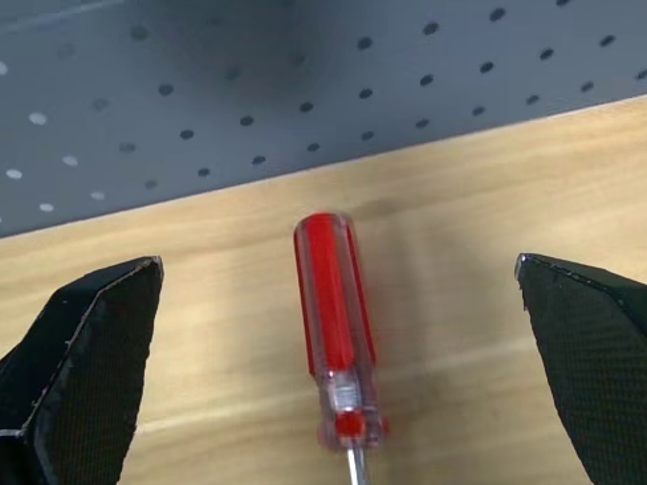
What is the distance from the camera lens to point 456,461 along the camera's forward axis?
17.7 cm

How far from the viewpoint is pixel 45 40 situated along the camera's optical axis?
0.164 meters

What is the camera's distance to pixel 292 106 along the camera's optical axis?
21.1 cm

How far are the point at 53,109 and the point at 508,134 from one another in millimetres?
193

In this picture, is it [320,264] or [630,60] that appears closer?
[320,264]

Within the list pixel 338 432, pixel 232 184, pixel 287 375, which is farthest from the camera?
pixel 232 184

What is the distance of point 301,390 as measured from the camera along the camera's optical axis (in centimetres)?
19.3

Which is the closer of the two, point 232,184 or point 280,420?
point 280,420

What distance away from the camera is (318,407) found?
18.9 centimetres

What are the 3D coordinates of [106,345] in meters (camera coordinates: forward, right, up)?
(0.074, -0.031, -0.015)

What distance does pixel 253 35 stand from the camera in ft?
0.587

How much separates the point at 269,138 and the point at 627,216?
0.489 feet

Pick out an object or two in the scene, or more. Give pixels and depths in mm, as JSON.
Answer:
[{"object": "slim red-handled screwdriver", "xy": [332, 306], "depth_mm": 179}]

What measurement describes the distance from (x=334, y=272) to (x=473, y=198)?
0.260 feet

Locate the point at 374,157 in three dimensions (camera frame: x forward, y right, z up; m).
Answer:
(0.244, 0.023, 0.040)

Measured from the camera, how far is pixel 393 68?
204 mm

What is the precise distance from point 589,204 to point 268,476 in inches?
6.49

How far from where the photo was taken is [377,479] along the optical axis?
6.95 inches
